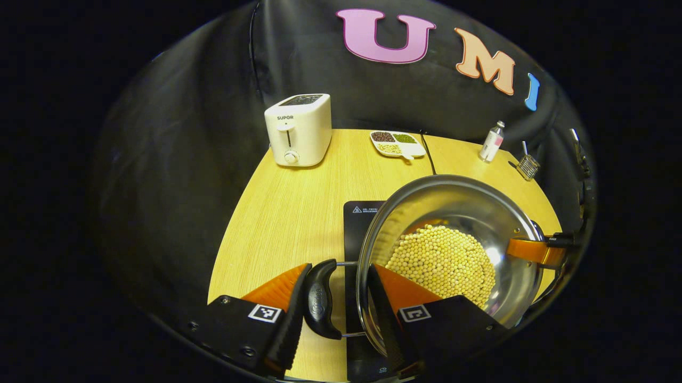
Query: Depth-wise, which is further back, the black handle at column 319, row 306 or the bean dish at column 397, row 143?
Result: The bean dish
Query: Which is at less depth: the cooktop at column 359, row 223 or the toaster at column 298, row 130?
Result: The cooktop
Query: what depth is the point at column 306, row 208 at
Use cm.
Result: About 31.8 cm
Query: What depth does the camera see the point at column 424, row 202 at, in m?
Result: About 0.187 m
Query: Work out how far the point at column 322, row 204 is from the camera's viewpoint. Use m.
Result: About 0.326 m
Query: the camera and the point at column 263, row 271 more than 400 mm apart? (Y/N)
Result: N
